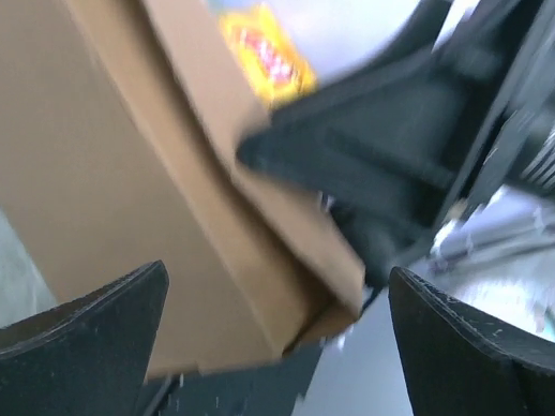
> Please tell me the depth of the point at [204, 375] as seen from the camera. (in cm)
About 33.8 cm
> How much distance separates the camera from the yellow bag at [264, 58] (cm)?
About 49.0 cm
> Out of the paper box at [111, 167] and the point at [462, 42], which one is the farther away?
The paper box at [111, 167]
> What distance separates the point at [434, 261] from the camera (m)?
About 0.702 m
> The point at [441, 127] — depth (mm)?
About 150 mm
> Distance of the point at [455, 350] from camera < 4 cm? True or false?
False
